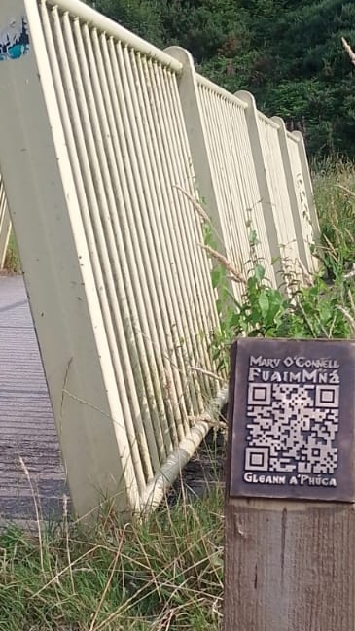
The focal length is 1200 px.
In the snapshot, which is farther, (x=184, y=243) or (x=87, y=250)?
(x=184, y=243)

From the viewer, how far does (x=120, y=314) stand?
3.72 meters

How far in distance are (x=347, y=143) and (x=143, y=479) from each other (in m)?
22.7

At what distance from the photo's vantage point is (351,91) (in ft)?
89.4

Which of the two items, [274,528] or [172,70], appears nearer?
[274,528]

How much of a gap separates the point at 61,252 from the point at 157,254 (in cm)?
116

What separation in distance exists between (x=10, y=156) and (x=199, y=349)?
1660mm

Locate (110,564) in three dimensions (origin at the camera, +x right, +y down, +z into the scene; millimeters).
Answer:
(-181, 672, 3187)

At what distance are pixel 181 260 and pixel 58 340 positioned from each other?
160cm

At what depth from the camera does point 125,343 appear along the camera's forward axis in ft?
12.2

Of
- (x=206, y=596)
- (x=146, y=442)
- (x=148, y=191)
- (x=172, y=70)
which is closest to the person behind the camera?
(x=206, y=596)

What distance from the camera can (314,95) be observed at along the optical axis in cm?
2819

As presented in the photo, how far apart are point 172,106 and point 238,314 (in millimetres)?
1506

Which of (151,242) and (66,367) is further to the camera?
(151,242)

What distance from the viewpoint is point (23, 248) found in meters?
3.34

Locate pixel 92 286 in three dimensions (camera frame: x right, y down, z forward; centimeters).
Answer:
(-24, -8, 339)

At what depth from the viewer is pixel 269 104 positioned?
29.6 meters

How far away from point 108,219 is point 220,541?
1132mm

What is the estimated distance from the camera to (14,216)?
11.0 ft

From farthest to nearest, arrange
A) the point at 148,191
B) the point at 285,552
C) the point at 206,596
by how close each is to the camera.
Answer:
the point at 148,191 > the point at 206,596 > the point at 285,552

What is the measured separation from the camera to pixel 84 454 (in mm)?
3452

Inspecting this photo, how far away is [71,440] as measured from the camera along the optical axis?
11.3ft

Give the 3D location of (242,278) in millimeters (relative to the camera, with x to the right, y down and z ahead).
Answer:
(198, -110, 3646)
